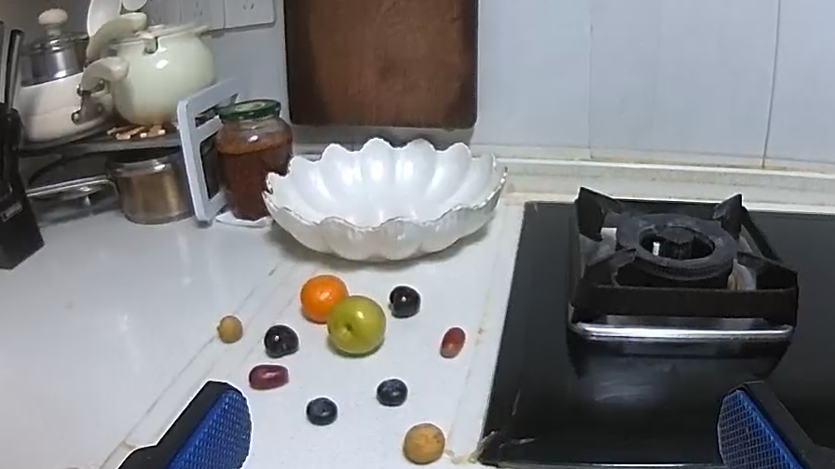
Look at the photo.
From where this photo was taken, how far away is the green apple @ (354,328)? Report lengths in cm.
44.4 centimeters
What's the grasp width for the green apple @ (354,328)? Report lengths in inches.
1.9 inches
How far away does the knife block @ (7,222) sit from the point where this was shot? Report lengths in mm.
578 millimeters
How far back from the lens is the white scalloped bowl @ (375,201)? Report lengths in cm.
74.8 centimeters
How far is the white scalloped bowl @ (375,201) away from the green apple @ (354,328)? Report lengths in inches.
12.8 inches
